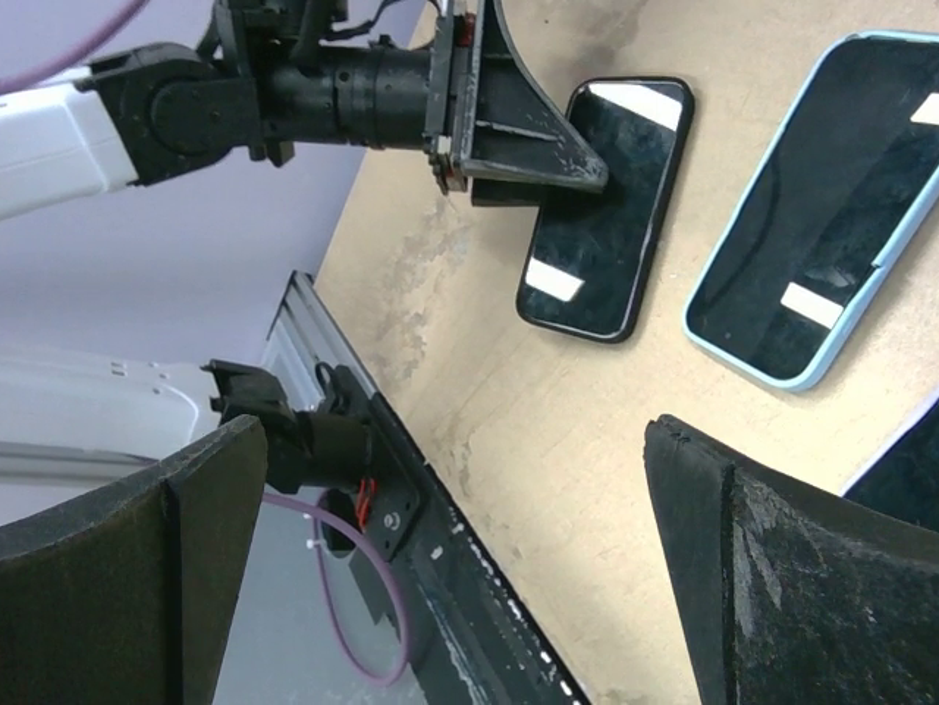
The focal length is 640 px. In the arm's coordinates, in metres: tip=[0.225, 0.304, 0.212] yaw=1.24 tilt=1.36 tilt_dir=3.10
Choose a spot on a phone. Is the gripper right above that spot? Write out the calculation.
Phone: pixel (901, 96)
Spot straight below the gripper: (837, 491)
Error right in the picture ≈ 0.060 m
Error up in the picture ≈ 0.152 m
Picture right, in the arm's axes = (cos(yaw), sin(yaw)) = (cos(1.24), sin(1.24)) = (0.325, 0.946)
Picture up, in the arm's axes = (-sin(yaw), cos(yaw)) = (-0.946, 0.325)
Move = error right · picture right + error up · picture up = 0.060 · (0.325, 0.946) + 0.152 · (-0.946, 0.325) = (-0.124, 0.106) m
New position = tip + move = (0.225, 0.304) + (-0.124, 0.106) = (0.101, 0.410) m
Distance to move = √((-0.124)² + 0.106²) = 0.163 m
Lined up (within 0.02 m)? 0.163 ≥ 0.02, so no
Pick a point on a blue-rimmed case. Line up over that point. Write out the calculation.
Blue-rimmed case: pixel (794, 385)
Spot straight below the gripper: (837, 491)
Error right in the picture ≈ -0.003 m
Error up in the picture ≈ 0.043 m
Picture right, in the arm's axes = (cos(yaw), sin(yaw)) = (cos(1.24), sin(1.24)) = (0.325, 0.946)
Picture up, in the arm's axes = (-sin(yaw), cos(yaw)) = (-0.946, 0.325)
Move = error right · picture right + error up · picture up = -0.003 · (0.325, 0.946) + 0.043 · (-0.946, 0.325) = (-0.042, 0.011) m
New position = tip + move = (0.225, 0.304) + (-0.042, 0.011) = (0.183, 0.315) m
Distance to move = √((-0.042)² + 0.011²) = 0.043 m
Lined up before the move (within 0.02 m)? 0.043 ≥ 0.02, so no
